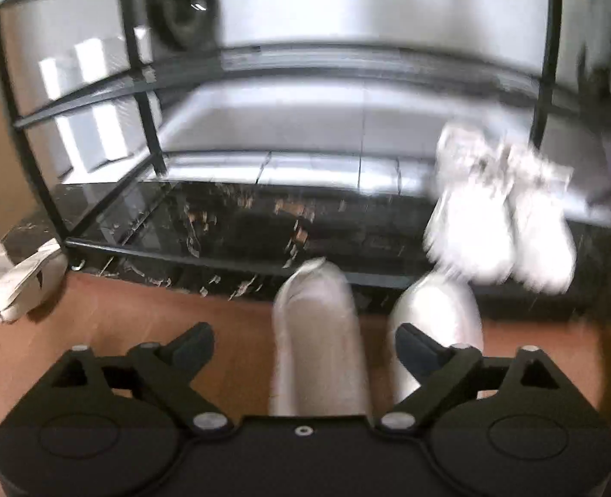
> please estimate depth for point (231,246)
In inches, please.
About 17.9 inches.
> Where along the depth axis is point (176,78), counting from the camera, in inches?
Maybe 8.8 inches.
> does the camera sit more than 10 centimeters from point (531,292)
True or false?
true
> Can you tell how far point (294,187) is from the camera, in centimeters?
About 56.9 centimeters from the camera.
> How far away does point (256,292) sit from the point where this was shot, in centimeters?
Maybe 38.8 centimeters.
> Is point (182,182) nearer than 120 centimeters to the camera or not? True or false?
true
